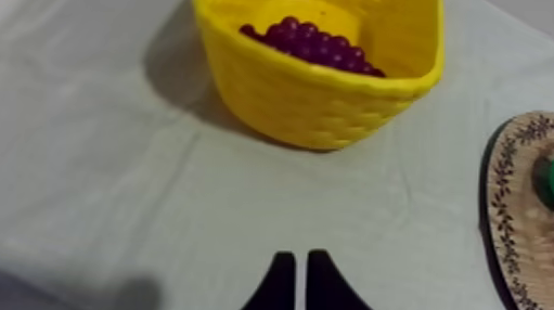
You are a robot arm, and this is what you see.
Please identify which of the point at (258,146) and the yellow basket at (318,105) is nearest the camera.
yellow basket at (318,105)
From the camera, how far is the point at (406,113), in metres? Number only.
0.41
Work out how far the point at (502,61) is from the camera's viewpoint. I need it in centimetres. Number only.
48
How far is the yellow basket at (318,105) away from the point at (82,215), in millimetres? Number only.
203
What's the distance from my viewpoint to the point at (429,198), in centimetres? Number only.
36
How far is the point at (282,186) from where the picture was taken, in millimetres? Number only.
345
